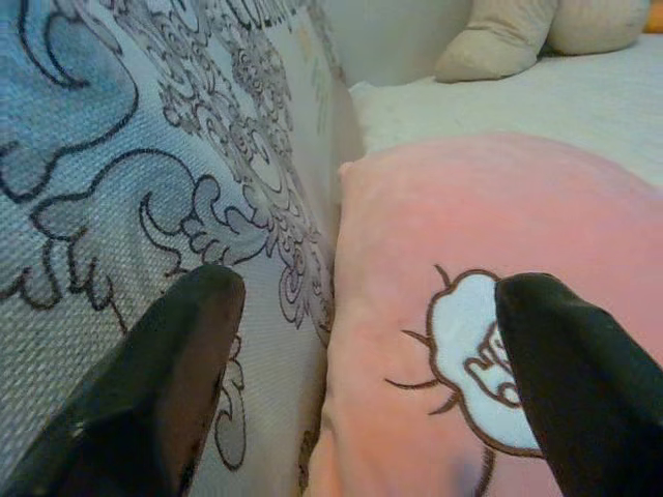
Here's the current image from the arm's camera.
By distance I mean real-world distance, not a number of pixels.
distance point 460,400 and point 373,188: 6.6 in
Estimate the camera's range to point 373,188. 11.9 in
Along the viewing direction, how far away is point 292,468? 7.0 in
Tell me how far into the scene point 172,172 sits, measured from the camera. 6.3 in
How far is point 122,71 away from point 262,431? 5.8 in
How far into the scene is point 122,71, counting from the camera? 6.0 in
